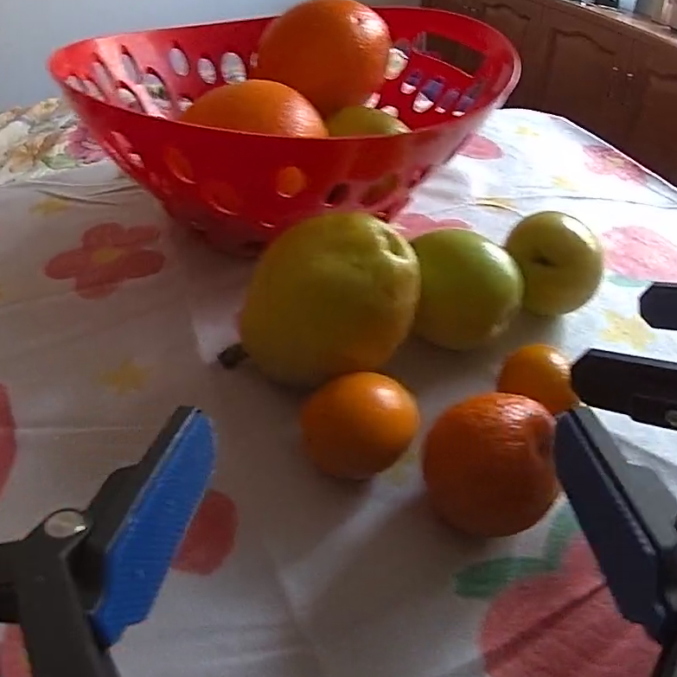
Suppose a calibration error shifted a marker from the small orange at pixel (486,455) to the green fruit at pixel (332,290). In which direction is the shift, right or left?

left

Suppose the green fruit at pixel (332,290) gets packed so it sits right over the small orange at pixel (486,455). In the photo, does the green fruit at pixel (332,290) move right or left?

right

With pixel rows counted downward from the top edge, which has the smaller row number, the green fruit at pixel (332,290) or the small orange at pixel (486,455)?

the green fruit

